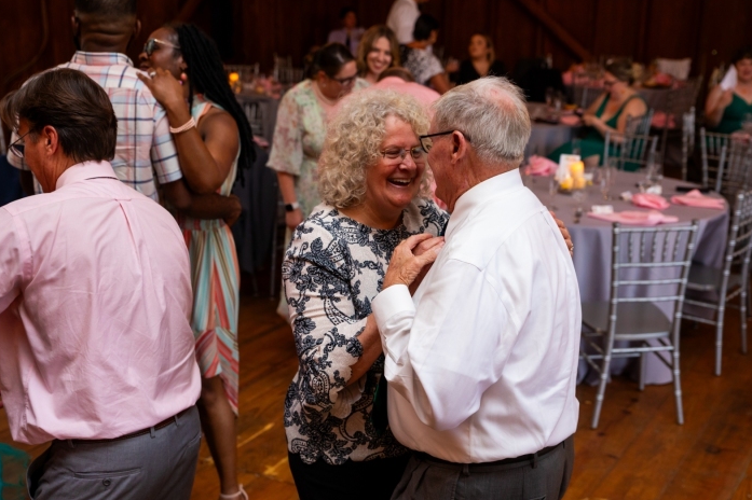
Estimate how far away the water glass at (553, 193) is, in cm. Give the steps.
Edge pixels: (553, 177), (554, 212)
Actual size ≈ 19.4 cm
Apparent size = sqrt((554 - 553)^2 + (212 - 177)^2) = 35 px
Focal length ≈ 850 px
Depth = focal length * actual size / apparent size = 850 * 19.4 / 35 = 471.1 cm
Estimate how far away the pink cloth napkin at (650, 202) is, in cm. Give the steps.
Edge pixels: (631, 197), (669, 204)
Actual size ≈ 20.9 cm
Apparent size = sqrt((669 - 631)^2 + (204 - 197)^2) = 39 px
Depth = focal length * actual size / apparent size = 850 * 20.9 / 39 = 455.5 cm
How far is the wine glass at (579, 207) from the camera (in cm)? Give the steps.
Edge pixels: (578, 188), (578, 223)
Actual size ≈ 18.9 cm
Apparent size = 223 - 188 = 35 px
Depth = focal length * actual size / apparent size = 850 * 18.9 / 35 = 459.0 cm
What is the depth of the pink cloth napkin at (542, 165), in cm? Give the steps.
Edge pixels: (525, 165), (557, 168)
Actual size ≈ 19.8 cm
Apparent size = sqrt((557 - 525)^2 + (168 - 165)^2) = 32 px
Depth = focal length * actual size / apparent size = 850 * 19.8 / 32 = 525.9 cm
